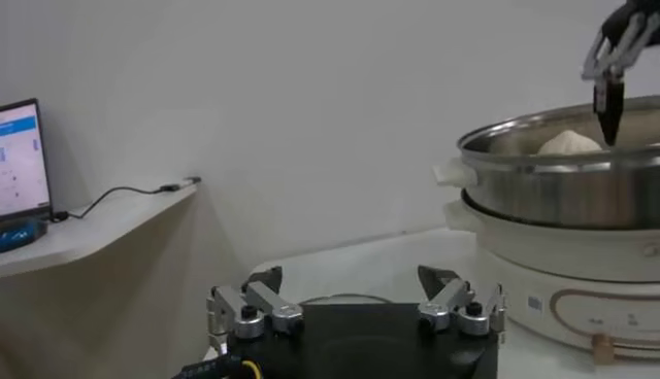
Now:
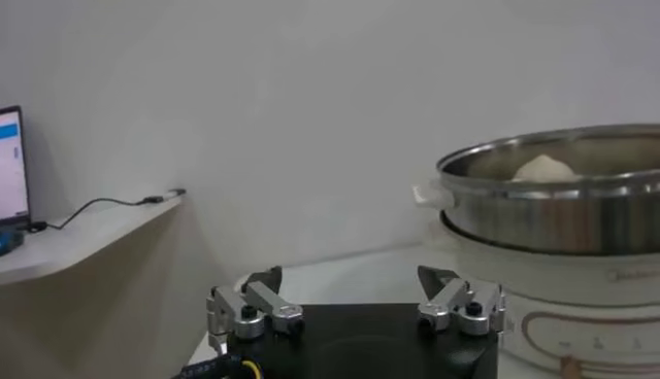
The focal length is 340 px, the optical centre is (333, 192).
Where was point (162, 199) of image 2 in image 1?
[178, 187]
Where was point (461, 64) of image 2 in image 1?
[478, 40]
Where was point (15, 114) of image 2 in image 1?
[33, 107]
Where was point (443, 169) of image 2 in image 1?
[465, 146]
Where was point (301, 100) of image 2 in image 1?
[314, 83]
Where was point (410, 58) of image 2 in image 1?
[425, 35]
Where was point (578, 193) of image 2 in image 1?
[609, 164]
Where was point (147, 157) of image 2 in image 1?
[162, 145]
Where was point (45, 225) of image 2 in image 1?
[67, 214]
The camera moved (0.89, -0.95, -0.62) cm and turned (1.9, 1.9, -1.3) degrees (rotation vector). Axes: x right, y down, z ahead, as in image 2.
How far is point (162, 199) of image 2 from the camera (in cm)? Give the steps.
Same point in image 1: (178, 187)
Lens distortion: small
With the camera's turn undone = (178, 187) rotated by (-1.9, -1.9, 1.3) degrees = (164, 195)
Shift in y = 195 - 199 = -4 px, too small to triangulate
Depth by eye ≈ 68.1 cm
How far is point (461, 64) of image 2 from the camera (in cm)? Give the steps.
Same point in image 1: (478, 40)
Lens distortion: small
With the camera's turn undone = (478, 40) rotated by (-1.9, -1.9, 1.3) degrees = (466, 58)
Shift in y = 58 - 64 = -6 px, too small to triangulate
Depth by eye ≈ 66.0 cm
